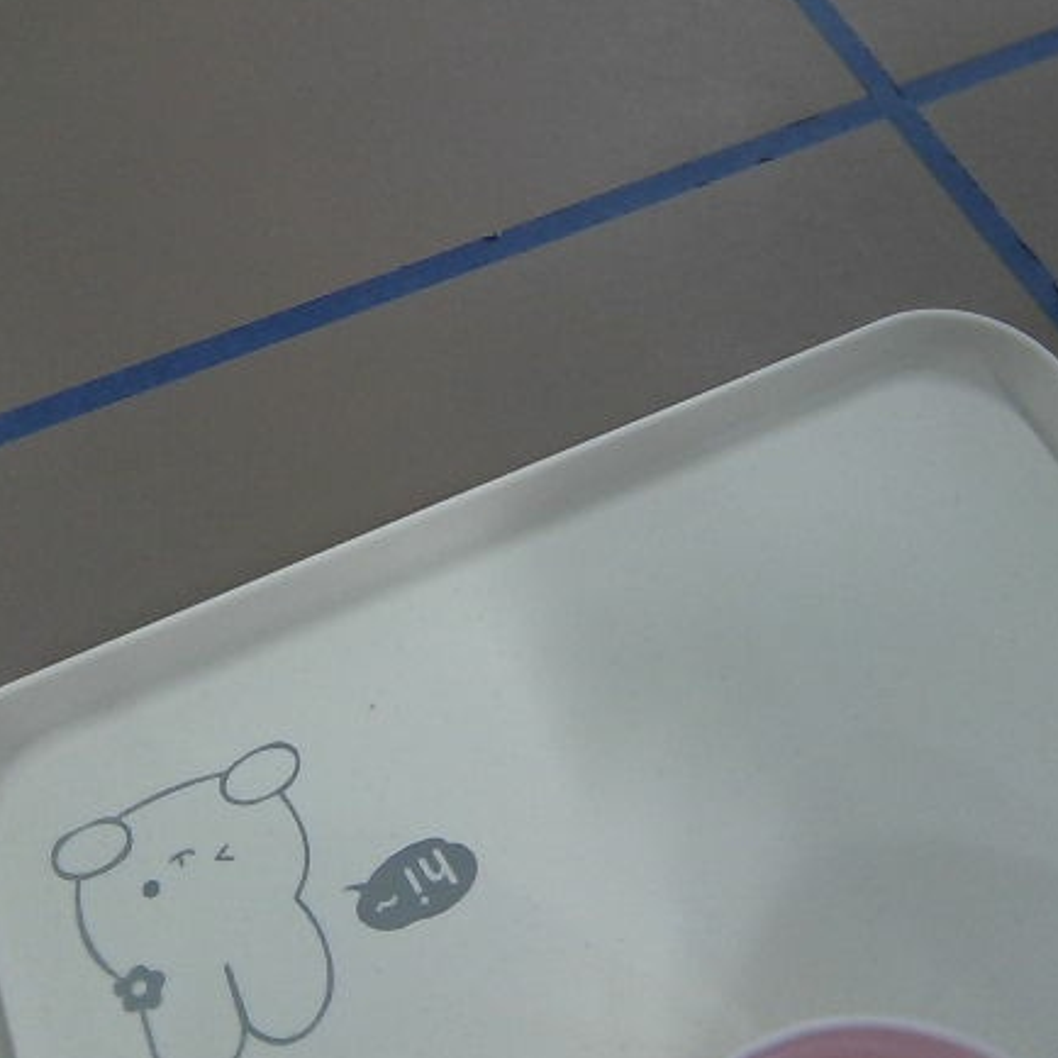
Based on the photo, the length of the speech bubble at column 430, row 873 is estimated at 28 millimeters.
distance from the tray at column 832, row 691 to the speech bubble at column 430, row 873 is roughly 104 millimeters
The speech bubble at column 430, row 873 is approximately 16 millimeters in width.
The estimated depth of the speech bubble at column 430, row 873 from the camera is 256 millimeters.
